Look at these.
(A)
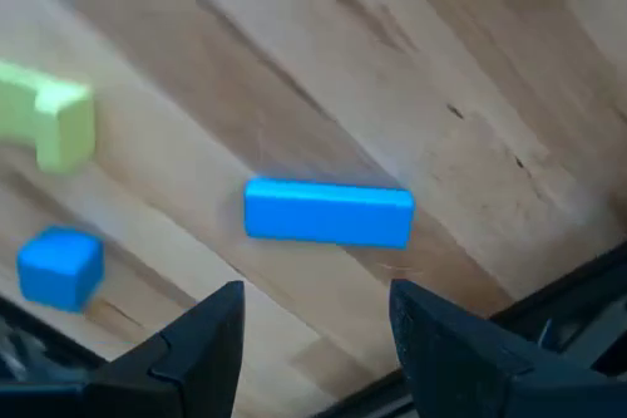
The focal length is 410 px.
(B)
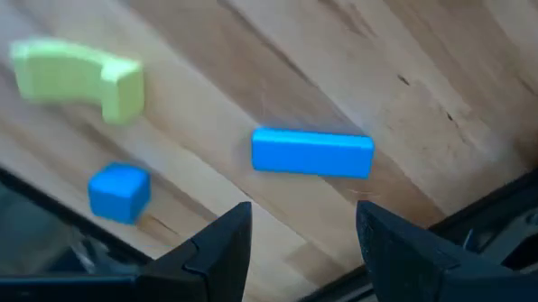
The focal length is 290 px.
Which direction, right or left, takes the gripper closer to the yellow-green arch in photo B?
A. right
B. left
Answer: B.
